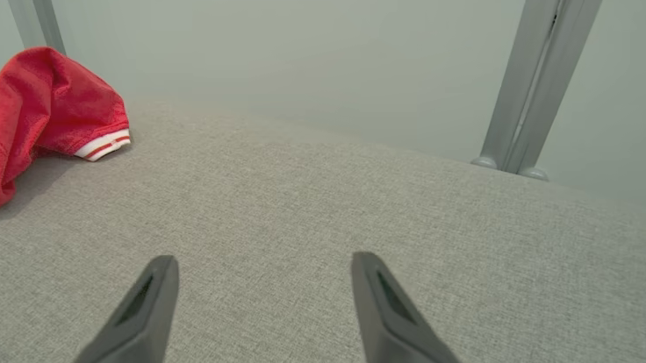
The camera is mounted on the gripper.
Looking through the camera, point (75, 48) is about 983 mm away.
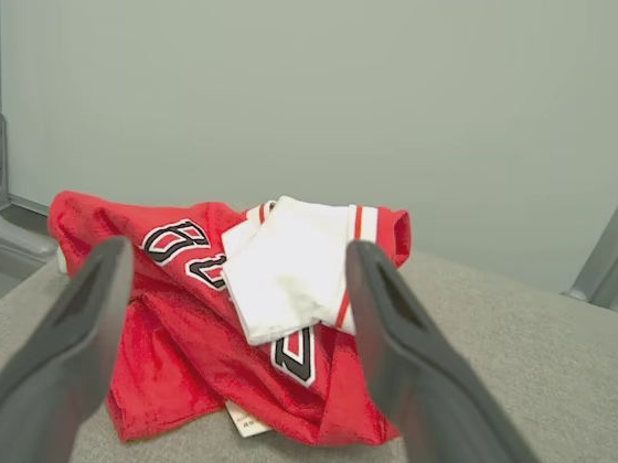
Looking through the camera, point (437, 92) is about 740 mm away.
